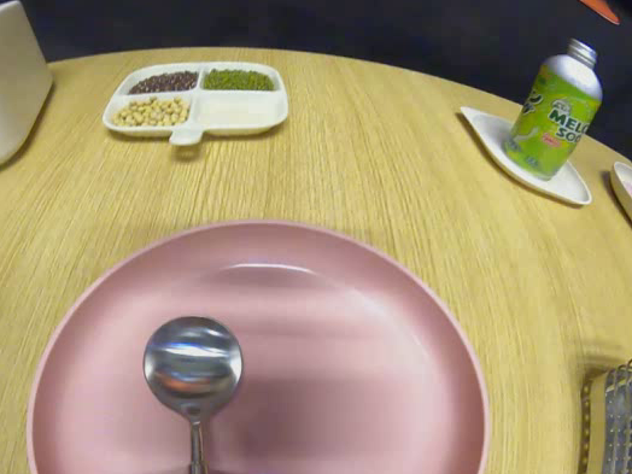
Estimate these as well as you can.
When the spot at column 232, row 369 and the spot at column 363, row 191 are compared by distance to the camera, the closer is the spot at column 232, row 369.
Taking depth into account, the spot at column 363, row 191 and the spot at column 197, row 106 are 6 inches apart.
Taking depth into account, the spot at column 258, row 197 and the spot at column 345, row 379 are 6 inches apart.
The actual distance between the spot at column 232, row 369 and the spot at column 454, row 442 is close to 5 inches.
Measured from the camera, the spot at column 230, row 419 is 6 inches away.
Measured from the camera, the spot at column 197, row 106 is 13 inches away.
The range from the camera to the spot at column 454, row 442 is 6 inches.
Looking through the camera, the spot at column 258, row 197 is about 11 inches away.
